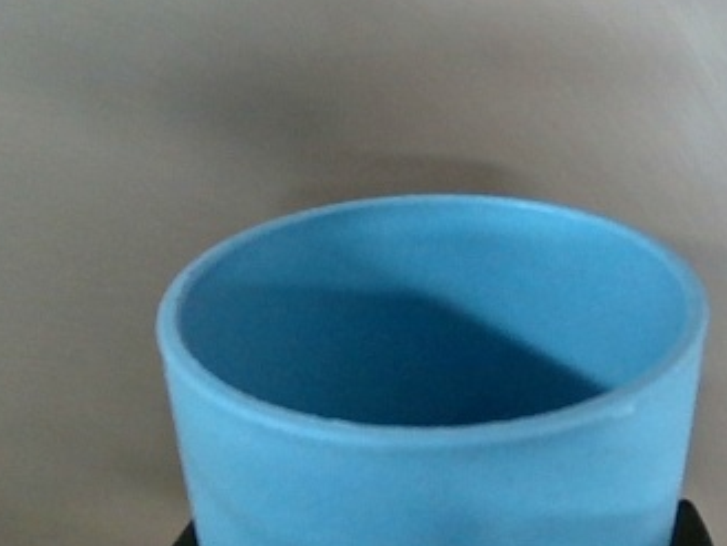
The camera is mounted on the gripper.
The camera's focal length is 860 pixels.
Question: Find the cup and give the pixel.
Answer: [434, 460]

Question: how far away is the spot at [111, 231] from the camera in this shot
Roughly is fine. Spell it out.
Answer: Twenty-two centimetres.

